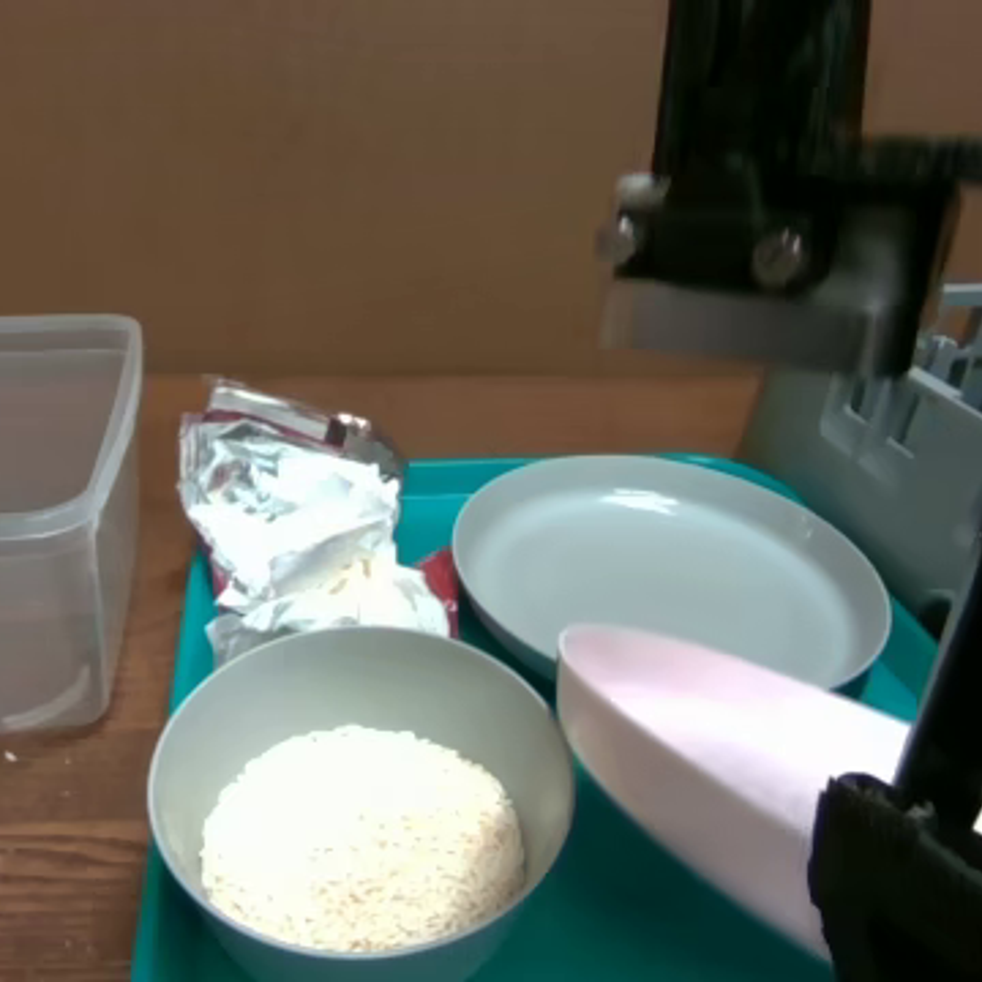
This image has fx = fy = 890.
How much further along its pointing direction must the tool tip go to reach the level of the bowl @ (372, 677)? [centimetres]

17.4 cm

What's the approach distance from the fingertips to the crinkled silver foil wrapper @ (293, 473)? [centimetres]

28.2 cm

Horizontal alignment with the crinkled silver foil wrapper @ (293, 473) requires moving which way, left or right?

left

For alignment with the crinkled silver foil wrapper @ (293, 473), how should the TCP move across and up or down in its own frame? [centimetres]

left by 4.6 cm; down by 9.0 cm

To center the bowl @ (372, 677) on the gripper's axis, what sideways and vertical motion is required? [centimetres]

left by 0.8 cm; down by 11.7 cm

